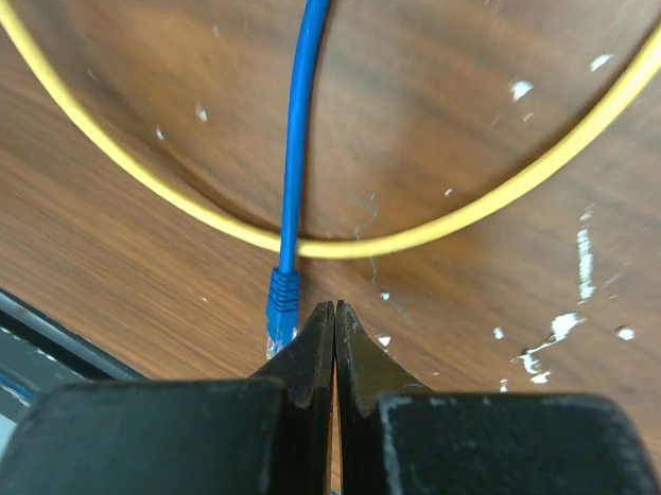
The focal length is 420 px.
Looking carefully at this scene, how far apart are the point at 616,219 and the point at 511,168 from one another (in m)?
0.036

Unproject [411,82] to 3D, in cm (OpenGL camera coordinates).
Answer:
(2.4, 4.9, -12.4)

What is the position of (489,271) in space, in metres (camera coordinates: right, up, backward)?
(0.057, -0.009, -0.147)

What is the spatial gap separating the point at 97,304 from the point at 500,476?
0.244m

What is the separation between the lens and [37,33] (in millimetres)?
156

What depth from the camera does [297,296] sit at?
16.5 centimetres

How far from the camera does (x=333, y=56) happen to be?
0.128 metres

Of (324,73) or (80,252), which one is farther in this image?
(80,252)

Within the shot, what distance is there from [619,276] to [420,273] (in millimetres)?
65

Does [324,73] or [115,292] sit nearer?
[324,73]

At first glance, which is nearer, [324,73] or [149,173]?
[324,73]

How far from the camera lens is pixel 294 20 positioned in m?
0.126

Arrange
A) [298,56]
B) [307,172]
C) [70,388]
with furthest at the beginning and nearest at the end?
[307,172], [298,56], [70,388]

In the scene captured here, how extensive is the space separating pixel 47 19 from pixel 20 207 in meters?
0.098

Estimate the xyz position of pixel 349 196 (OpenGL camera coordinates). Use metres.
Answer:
(0.007, 0.018, -0.149)

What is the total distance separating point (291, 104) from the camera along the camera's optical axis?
0.136 meters

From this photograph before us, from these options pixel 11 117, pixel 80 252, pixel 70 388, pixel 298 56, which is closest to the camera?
pixel 70 388

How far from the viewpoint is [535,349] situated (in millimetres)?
157

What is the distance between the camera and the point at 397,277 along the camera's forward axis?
160 millimetres

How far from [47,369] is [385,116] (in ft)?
0.921

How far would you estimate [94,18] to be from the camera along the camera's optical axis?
146 millimetres

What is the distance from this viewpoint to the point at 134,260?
201 millimetres

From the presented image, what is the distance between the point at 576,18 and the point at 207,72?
0.364 feet
